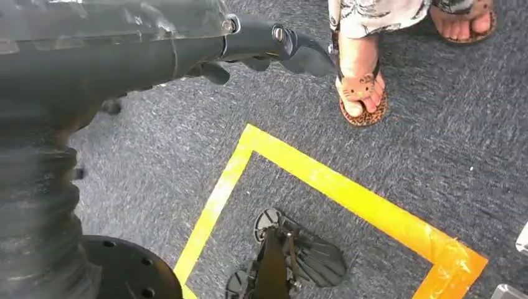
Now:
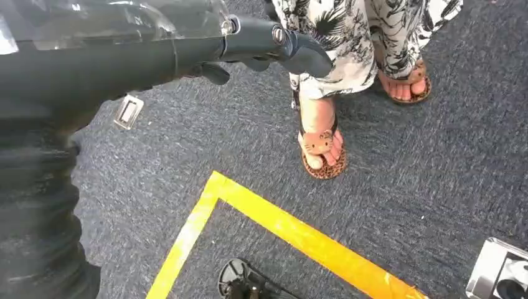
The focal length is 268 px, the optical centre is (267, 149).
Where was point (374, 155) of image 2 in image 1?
[419, 103]
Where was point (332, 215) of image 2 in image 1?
[369, 167]
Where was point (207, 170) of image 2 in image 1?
[241, 123]
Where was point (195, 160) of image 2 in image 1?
[230, 114]
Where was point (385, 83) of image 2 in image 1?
[438, 20]
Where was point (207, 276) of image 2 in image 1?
[243, 224]
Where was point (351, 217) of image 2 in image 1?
[390, 168]
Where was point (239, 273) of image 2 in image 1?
[274, 221]
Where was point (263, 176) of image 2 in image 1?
[297, 128]
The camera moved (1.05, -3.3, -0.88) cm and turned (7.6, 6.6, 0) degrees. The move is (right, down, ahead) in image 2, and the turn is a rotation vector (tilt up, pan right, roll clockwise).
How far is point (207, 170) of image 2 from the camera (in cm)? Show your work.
Same point in image 1: (241, 123)
Lens distortion: small
Without the rotation = (241, 123) rotated by (-7.6, -6.6, 0) degrees = (209, 159)
Disparity in y = 159 - 170 = -11 px
Pixels from centre = 159 - 149 = 10 px
Depth = (focal length × move down - pixels from centre × move ahead) / disparity = (268 × (-3.3) - 10 × (-0.88)) / (-11) = (-884.4 - (-8.8)) / (-11) = -875.6 / (-11) = 79.6 cm
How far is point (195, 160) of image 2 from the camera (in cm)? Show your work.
Same point in image 1: (230, 114)
Lens distortion: small
Without the rotation = (230, 114) rotated by (-7.6, -6.6, 0) degrees = (198, 149)
Disparity in y = 149 - 160 = -11 px
Pixels from centre = 149 - 149 = 0 px
Depth = (focal length × move down - pixels from centre × move ahead) / disparity = (268 × (-3.3) - 0 × (-0.88)) / (-11) = (-884.4 - 0) / (-11) = -884.4 / (-11) = 80.4 cm
